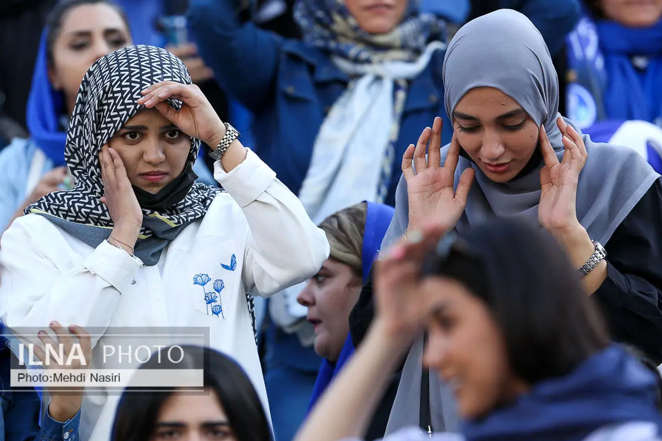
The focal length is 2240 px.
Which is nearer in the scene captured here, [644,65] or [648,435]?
[648,435]

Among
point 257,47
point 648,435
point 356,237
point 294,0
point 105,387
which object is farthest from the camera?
point 294,0

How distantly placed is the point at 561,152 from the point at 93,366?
5.21 feet

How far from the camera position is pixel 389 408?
6953 millimetres

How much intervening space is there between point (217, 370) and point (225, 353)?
0.27 meters

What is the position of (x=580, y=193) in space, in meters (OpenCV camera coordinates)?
(0.74, -0.08, 6.64)

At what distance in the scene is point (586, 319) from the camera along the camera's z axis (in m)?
3.99

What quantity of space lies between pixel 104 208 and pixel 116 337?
556 millimetres

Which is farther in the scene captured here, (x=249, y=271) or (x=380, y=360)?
(x=249, y=271)

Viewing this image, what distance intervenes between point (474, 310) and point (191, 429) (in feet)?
4.48

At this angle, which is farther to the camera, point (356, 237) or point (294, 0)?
point (294, 0)

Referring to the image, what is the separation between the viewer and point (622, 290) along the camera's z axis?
618cm

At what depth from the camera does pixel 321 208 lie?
948 cm

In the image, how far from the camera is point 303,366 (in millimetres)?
8851

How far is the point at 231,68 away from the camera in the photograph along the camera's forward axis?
31.2 ft

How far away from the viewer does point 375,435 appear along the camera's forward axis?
6938 millimetres

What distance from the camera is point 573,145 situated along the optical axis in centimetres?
653

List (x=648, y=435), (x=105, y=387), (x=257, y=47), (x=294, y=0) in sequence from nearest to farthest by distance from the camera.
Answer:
1. (x=648, y=435)
2. (x=105, y=387)
3. (x=257, y=47)
4. (x=294, y=0)

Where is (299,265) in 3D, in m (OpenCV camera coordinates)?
(-0.09, 0.13, 6.44)

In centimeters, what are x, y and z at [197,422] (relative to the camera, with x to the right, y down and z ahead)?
(-31, 47, 518)

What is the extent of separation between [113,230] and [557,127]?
146 cm

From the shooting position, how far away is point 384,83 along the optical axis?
9844 millimetres

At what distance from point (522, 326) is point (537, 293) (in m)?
0.07
